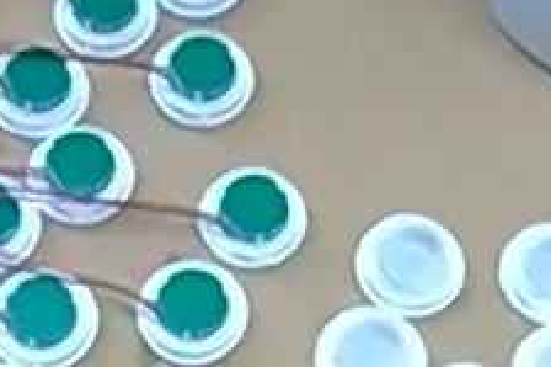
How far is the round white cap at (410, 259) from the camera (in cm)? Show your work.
Edge pixels: (353, 265), (466, 265)
Actual size ≈ 2.4 cm
Size in pixels = 466 - 353 = 113 px
Focal length ≈ 1560 px
Distance from the camera = focal length × actual size / size in pixels = 1560 × 2.4 / 113 = 33.1 cm
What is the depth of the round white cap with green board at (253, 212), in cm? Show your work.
Edge pixels: (200, 223), (308, 222)
Actual size ≈ 2.3 cm
Size in pixels = √((308 - 200)² + (223 - 222)²) = 108 px
Distance from the camera = focal length × actual size / size in pixels = 1560 × 2.3 / 108 = 33.2 cm
